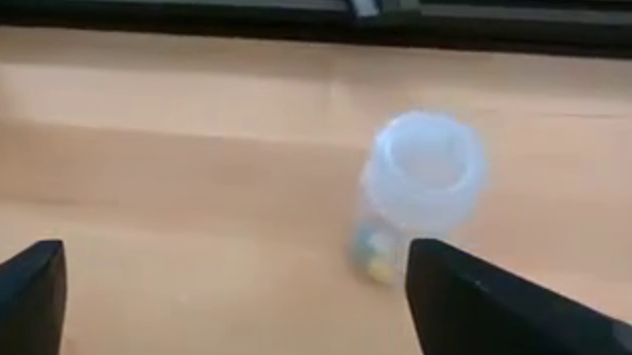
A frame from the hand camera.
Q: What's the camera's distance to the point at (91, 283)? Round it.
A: 23 centimeters
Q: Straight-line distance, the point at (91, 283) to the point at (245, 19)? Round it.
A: 13 centimeters
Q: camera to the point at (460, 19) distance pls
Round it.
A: 27 centimeters
